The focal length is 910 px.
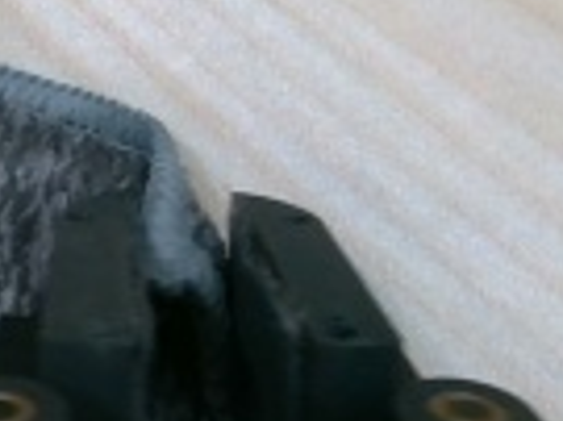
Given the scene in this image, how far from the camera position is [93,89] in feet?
0.39

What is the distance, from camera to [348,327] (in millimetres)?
76

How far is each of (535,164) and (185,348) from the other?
2.41 inches

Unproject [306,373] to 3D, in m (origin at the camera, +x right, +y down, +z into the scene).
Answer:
(0.002, 0.013, 0.074)

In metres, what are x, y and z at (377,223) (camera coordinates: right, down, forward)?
(0.012, 0.002, 0.124)

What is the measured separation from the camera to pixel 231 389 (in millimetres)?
91

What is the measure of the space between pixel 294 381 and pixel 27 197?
3.6 cm

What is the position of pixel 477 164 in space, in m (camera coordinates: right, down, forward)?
(0.025, -0.006, 0.129)

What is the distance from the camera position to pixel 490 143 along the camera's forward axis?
130mm

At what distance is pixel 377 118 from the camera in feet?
0.42

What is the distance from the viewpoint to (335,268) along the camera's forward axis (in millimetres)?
84

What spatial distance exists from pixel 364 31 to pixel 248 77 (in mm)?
18

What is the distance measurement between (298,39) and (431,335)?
0.04 m

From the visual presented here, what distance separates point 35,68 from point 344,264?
51 mm

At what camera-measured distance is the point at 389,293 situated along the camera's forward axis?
0.12 metres

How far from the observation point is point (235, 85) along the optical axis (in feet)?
0.41

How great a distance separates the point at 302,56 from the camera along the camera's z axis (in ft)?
0.42
